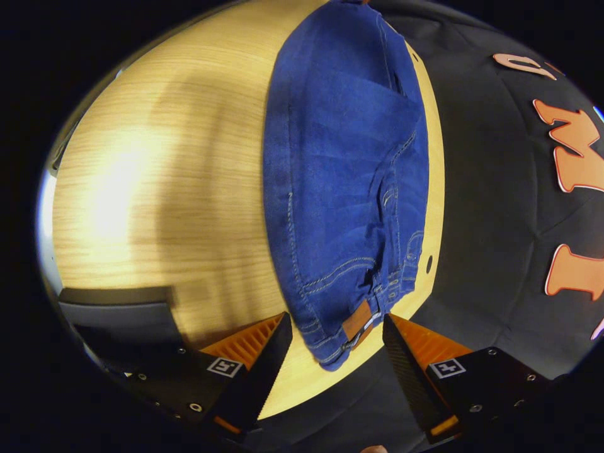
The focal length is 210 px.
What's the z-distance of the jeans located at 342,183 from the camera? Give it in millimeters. 160mm.
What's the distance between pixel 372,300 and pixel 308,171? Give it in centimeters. 15.5cm.
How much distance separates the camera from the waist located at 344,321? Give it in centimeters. 16.6cm.
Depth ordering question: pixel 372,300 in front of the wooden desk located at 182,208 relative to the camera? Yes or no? No.
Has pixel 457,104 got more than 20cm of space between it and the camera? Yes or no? Yes.
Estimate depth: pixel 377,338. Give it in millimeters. 257mm.
